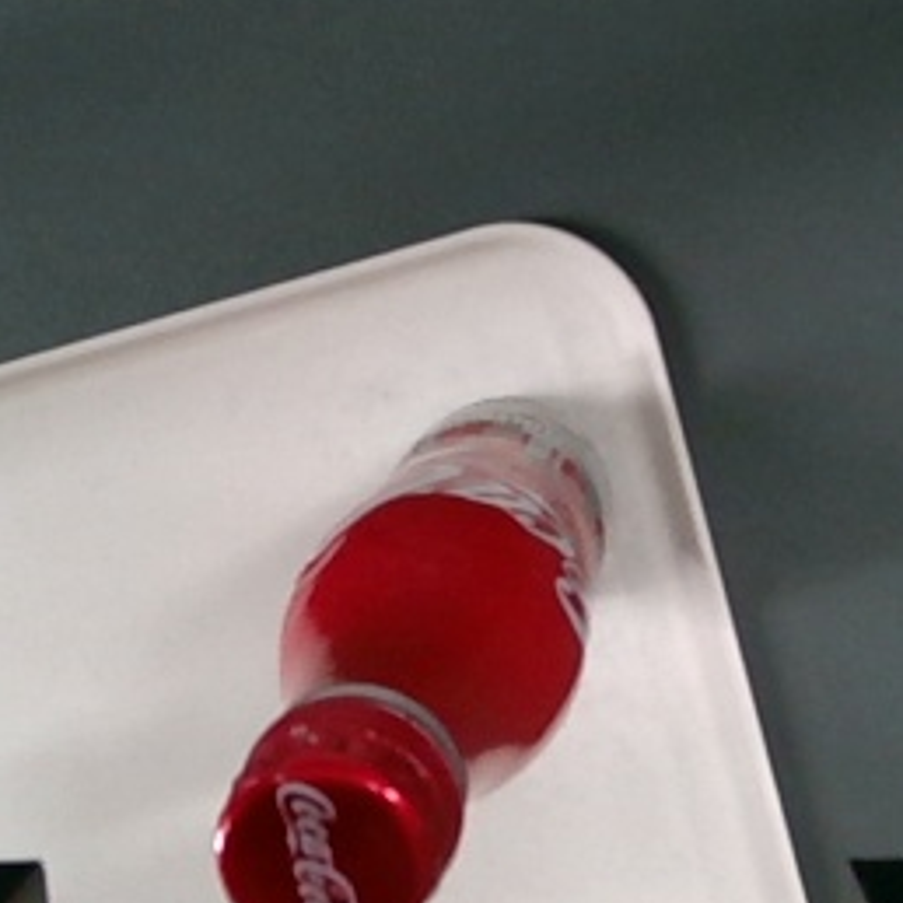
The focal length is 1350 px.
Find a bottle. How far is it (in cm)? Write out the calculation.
Position in the image: (435, 624)
Edge pixels: (291, 592), (524, 760)
Span in the image = sqrt((524 - 291)^2 + (760 - 592)^2) = 287 px
Actual span: about 4.7 cm
Depth = focal length * actual span / span in the image = 1350 * 4.7 / 287 = 22.1 cm
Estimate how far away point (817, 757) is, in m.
0.334
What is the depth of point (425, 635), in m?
0.204
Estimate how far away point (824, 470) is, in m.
0.322
